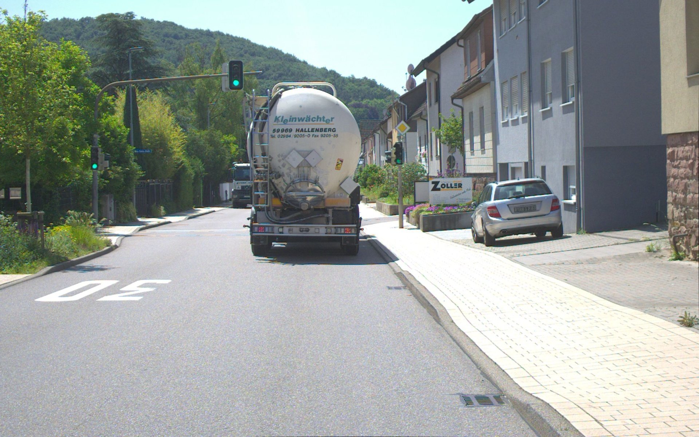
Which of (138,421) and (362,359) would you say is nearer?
(138,421)

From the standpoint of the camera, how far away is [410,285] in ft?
67.9

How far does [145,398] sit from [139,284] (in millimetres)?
11827

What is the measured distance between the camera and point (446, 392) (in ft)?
31.8

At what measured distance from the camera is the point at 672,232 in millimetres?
24938

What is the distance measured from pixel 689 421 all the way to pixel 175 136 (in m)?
64.6

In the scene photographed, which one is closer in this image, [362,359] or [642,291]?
[362,359]

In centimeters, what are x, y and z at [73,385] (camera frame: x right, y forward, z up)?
(-222, 1009, -138)

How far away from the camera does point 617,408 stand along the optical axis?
8.12 metres

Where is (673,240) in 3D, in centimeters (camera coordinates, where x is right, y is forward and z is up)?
(601, 2299, -48)

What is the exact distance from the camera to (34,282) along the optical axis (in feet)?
69.9

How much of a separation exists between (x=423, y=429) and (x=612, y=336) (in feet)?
13.9

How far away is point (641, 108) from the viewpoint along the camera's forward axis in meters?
27.9

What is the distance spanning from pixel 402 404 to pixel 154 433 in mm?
2005

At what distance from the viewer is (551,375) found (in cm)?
1006

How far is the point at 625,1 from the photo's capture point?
27793 millimetres

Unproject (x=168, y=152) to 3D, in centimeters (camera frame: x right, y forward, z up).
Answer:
(-990, 6893, 340)

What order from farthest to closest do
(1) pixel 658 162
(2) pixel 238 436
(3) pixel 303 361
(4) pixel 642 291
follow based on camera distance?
(1) pixel 658 162 → (4) pixel 642 291 → (3) pixel 303 361 → (2) pixel 238 436

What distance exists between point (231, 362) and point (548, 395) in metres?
3.33

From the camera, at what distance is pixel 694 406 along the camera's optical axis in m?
7.98

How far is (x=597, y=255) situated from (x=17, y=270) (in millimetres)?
10573

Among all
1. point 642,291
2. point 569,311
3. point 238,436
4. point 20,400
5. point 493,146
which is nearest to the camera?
point 238,436

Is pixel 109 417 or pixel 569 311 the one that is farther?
pixel 569 311
